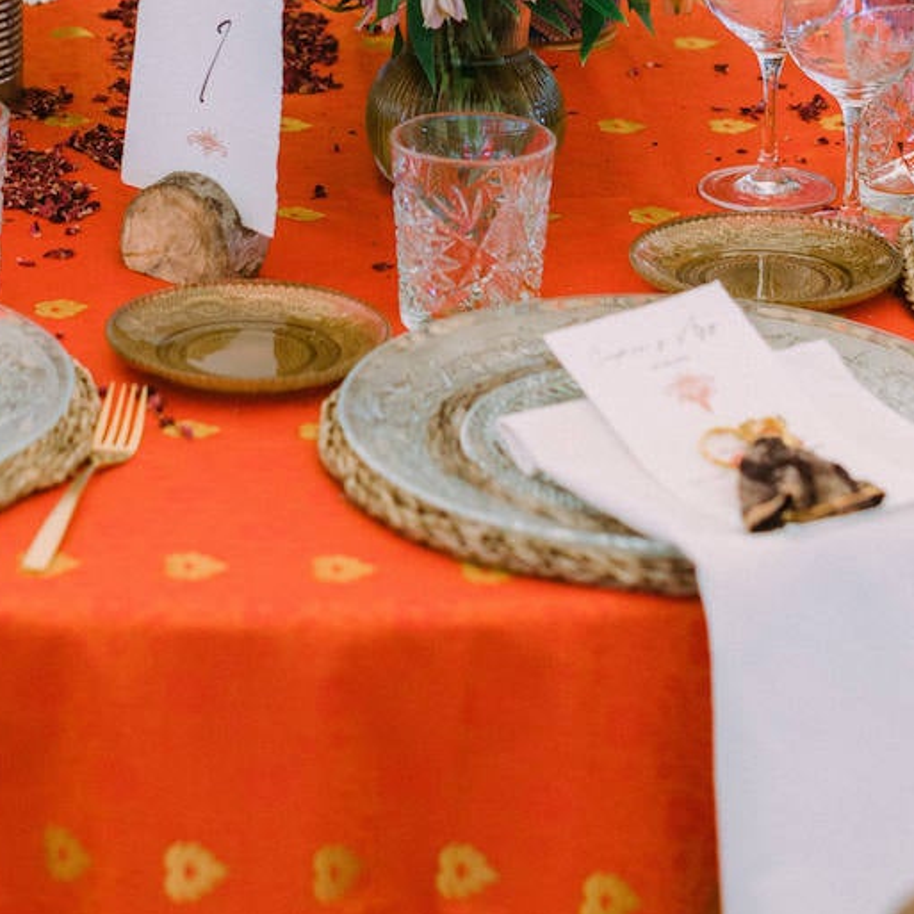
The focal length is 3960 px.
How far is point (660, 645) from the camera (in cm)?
175.5
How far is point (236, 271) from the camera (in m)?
2.075
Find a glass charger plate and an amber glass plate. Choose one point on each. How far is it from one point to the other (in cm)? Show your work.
Glass charger plate: at (526, 514), depth ≈ 180.1 cm
Amber glass plate: at (246, 335), depth ≈ 199.3 cm
Offset in the image plane ≈ 14.0 cm
Depth offset = 199.3 - 180.1 = 19.2 cm
Straight-line distance = sqrt(offset in the image plane^2 + depth offset^2) = sqrt(14.0^2 + 19.2^2) = 23.8 cm
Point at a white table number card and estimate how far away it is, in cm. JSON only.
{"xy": [209, 75], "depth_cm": 213.9}
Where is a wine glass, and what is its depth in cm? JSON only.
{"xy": [759, 8], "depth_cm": 219.3}
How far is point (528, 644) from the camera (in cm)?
174.7
